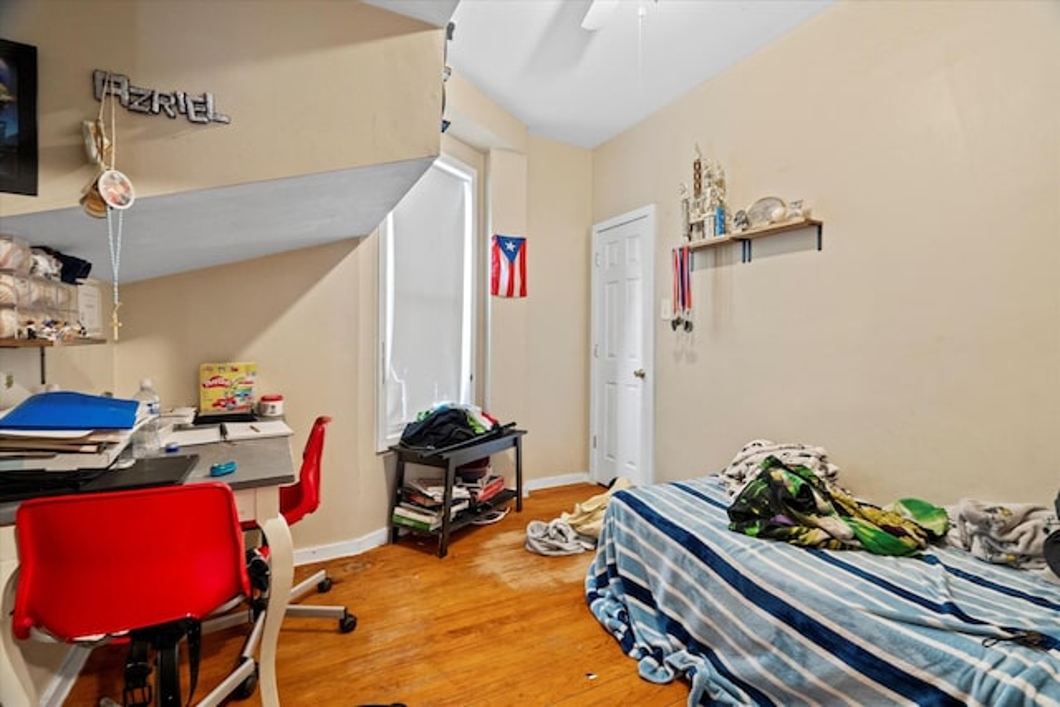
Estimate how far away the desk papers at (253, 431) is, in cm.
204.1
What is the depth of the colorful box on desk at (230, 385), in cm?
229.0
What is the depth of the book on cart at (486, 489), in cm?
310.5
